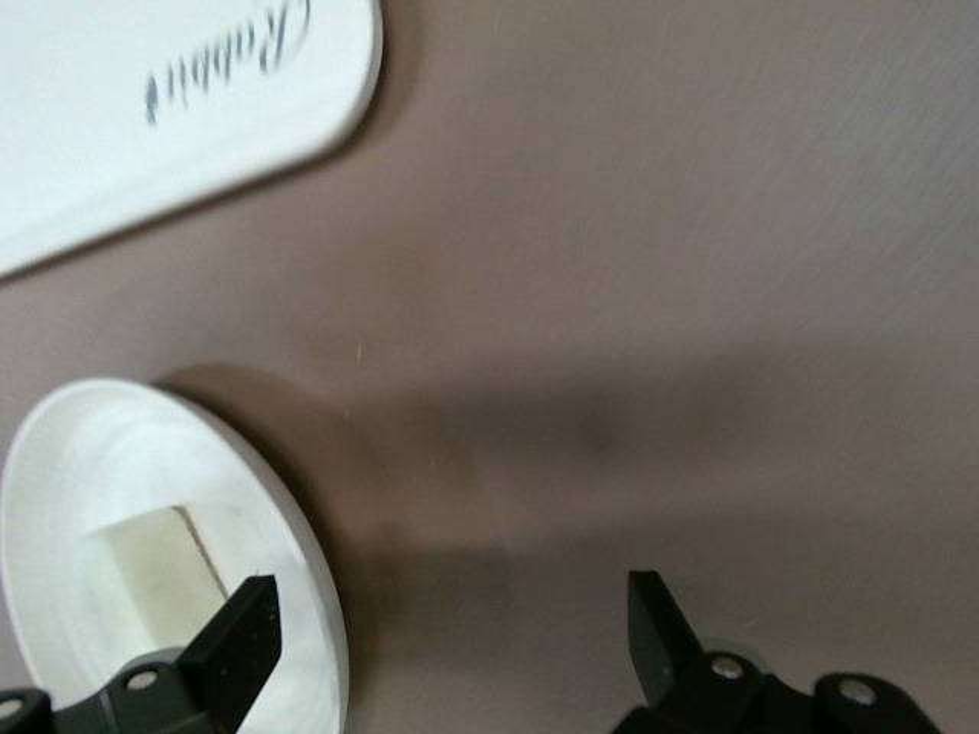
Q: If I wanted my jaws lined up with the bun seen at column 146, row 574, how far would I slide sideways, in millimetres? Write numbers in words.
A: One hundred twenty millimetres left.
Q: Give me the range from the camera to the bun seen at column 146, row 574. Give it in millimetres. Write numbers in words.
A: Two hundred twenty-three millimetres.
